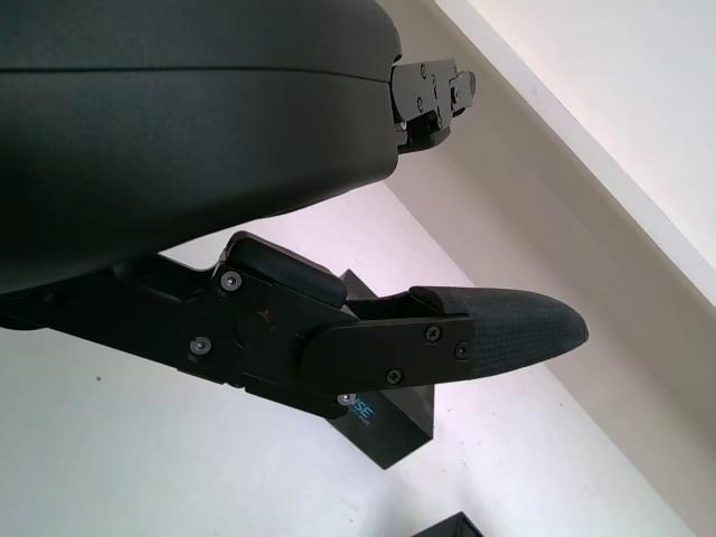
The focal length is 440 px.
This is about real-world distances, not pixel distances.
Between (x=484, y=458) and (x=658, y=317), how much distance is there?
1.150 feet

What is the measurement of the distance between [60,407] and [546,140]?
509mm

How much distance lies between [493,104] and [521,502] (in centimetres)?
40.4

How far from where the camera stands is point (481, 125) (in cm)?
52.0

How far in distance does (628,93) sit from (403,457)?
0.465 meters

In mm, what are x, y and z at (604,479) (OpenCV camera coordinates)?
(245, 212, 432)

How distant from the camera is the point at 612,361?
563 millimetres

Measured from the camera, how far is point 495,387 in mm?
399

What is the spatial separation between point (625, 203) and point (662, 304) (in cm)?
14.5

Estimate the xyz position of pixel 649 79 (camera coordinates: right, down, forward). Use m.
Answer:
(0.311, -0.199, 0.464)

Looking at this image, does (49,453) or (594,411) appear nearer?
(49,453)

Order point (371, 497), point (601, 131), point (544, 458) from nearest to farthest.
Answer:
point (371, 497)
point (544, 458)
point (601, 131)

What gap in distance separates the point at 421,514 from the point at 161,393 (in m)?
0.147

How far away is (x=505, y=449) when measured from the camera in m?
0.334

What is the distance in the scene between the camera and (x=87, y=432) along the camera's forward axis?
146 millimetres

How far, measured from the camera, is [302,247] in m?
0.329

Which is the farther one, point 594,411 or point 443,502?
point 594,411

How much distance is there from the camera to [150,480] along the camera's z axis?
15.0 cm

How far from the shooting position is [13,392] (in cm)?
13.9

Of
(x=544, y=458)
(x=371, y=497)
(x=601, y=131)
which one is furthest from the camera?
(x=601, y=131)

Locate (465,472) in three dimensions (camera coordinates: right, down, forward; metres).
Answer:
(0.069, 0.132, 0.278)

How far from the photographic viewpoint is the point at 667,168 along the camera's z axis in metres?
0.483

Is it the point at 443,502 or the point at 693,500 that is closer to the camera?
the point at 443,502
